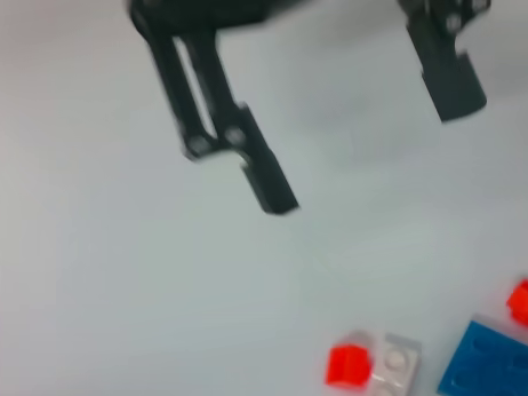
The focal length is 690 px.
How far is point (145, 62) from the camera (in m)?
0.367
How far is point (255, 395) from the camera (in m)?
0.292
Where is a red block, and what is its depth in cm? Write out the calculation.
Pixel: (346, 366)
Endpoints: (327, 366), (372, 366)
Apparent span = 372 - 327 = 45 px
Real span: about 1.8 cm
Distance from the camera = focal length * real span / apparent span = 690 * 1.8 / 45 = 27.6 cm
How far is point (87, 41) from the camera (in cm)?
38.0
